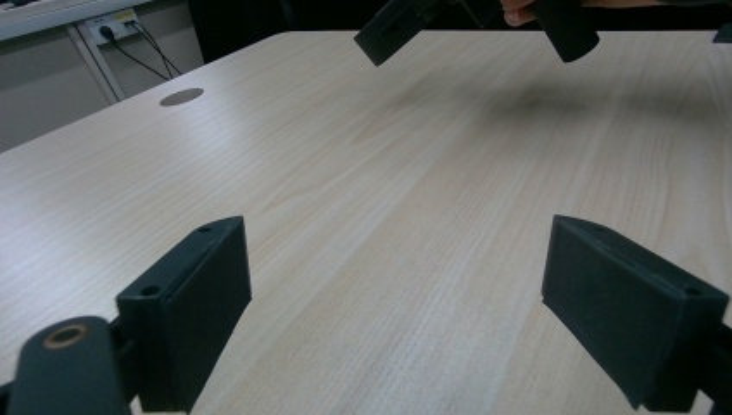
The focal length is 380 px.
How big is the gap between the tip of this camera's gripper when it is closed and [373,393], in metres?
0.059

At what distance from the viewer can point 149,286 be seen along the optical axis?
0.066m

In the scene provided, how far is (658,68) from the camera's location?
0.292 metres

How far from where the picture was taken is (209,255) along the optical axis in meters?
0.078

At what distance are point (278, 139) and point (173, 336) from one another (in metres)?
0.245

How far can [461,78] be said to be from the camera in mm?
334

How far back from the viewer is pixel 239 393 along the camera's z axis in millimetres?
136

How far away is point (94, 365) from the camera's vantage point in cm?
5.2

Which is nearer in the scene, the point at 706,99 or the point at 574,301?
the point at 574,301

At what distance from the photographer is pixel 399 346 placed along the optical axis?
141 millimetres

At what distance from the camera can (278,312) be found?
16.2cm

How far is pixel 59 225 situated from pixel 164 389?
24.4 cm

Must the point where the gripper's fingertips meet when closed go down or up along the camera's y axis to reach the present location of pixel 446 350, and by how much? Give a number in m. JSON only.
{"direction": "down", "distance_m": 0.045}

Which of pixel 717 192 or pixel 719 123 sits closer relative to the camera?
pixel 717 192

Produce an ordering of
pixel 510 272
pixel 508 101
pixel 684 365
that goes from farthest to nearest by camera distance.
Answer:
pixel 508 101 → pixel 510 272 → pixel 684 365

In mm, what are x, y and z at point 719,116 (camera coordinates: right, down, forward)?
(216, -56, 228)

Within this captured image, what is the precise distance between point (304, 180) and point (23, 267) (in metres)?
0.169

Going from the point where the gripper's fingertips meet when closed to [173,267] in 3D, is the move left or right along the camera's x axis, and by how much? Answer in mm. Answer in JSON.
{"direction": "left", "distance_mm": 47}

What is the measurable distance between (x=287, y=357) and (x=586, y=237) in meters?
0.112

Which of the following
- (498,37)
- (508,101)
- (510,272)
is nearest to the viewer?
(510,272)

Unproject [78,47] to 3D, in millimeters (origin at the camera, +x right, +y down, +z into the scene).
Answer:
(-985, -550, 1274)

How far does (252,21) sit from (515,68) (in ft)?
3.879

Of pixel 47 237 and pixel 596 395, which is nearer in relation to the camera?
pixel 596 395

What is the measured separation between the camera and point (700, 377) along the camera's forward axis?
6.5cm

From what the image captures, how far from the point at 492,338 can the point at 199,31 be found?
154.4 centimetres

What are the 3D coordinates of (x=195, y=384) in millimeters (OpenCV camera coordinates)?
(-33, 34, 73)

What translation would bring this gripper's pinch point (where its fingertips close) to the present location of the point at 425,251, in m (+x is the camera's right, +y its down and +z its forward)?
(0.019, 0.013, 0.063)
